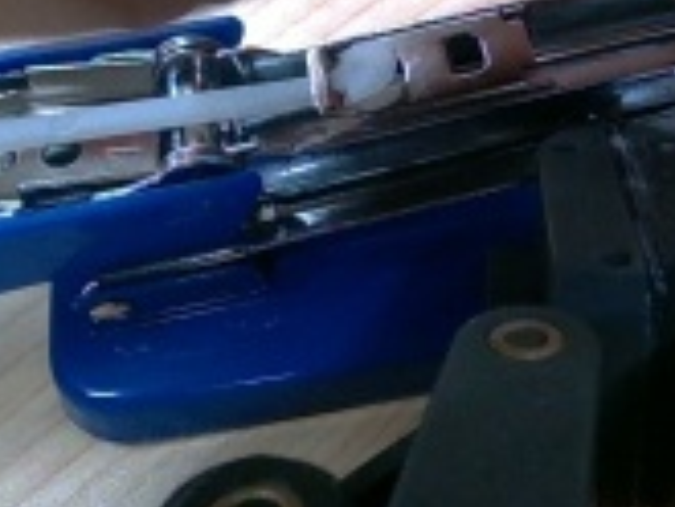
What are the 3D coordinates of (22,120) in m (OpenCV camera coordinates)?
(-0.033, -0.015, 0.104)

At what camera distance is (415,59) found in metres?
0.10

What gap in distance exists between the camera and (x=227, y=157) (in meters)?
0.10

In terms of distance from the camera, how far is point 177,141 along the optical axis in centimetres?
10.3

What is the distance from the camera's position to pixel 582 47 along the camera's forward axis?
0.10m

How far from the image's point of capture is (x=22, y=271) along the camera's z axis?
10.9 centimetres

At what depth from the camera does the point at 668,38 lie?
0.10 metres

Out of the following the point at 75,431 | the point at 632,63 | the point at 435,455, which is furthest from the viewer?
the point at 75,431

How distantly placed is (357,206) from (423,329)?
0.02m

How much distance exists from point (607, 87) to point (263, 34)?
2.70 inches

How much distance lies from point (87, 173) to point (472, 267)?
0.147ft

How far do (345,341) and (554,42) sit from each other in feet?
0.14

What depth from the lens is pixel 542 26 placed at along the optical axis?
10.1cm

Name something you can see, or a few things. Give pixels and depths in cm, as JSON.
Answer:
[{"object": "blue stapler", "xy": [378, 312], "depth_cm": 10.9}]

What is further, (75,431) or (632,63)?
(75,431)

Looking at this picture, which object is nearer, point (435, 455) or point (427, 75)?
point (435, 455)

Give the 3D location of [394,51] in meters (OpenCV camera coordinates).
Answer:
(0.007, -0.023, 0.101)

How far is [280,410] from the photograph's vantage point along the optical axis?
112 millimetres
